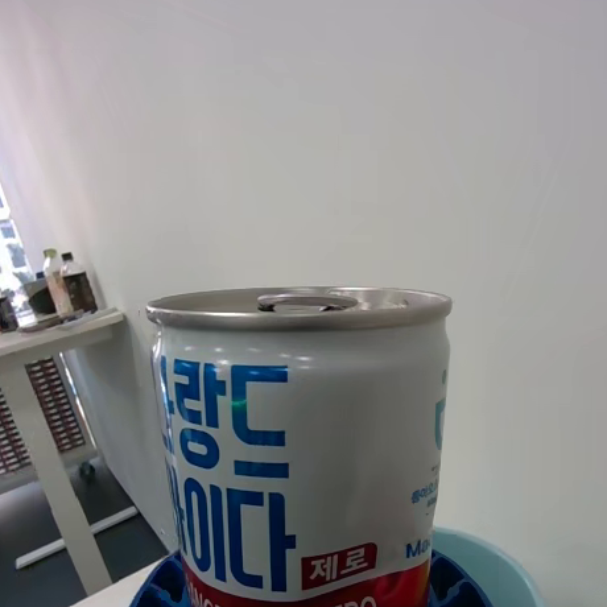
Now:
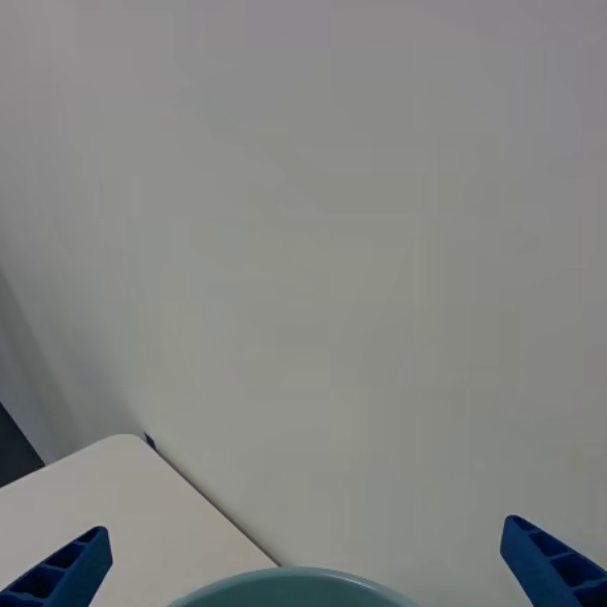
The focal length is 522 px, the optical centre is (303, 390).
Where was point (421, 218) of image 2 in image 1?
[462, 309]
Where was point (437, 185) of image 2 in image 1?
[468, 288]
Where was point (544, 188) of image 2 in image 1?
[525, 281]
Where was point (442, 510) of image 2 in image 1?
[512, 512]
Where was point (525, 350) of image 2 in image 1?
[538, 379]
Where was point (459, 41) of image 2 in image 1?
[466, 213]
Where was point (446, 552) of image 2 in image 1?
[522, 548]
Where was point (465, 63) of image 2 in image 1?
[471, 223]
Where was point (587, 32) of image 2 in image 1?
[526, 204]
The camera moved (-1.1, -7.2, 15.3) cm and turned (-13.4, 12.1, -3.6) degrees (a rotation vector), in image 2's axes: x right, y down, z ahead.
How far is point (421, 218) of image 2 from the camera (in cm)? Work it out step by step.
In image 1: (462, 309)
Lens distortion: small
With the camera's turn undone = (462, 309) rotated by (13.4, -12.1, 3.6) degrees = (362, 190)
Shift in x = 362 - 421 = -59 px
Pixels from centre = 362 - 303 = 59 px
Depth = (focal length * move right - pixels from centre * move ahead) / shift = (522 * (-1.1) - 59 * 15.3) / (-59) = (-574.2 - 902.7) / (-59) = -1476.9 / (-59) = 25.0 cm
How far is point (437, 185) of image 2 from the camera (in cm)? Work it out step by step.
In image 1: (468, 288)
Lens distortion: small
With the camera's turn undone = (468, 288) rotated by (13.4, -12.1, 3.6) degrees = (370, 168)
Shift in x = 370 - 437 = -67 px
Pixels from centre = 370 - 303 = 67 px
Depth = (focal length * move right - pixels from centre * move ahead) / shift = (522 * (-1.1) - 67 * 15.3) / (-67) = (-574.2 - 1025.1) / (-67) = -1599.3 / (-67) = 23.9 cm
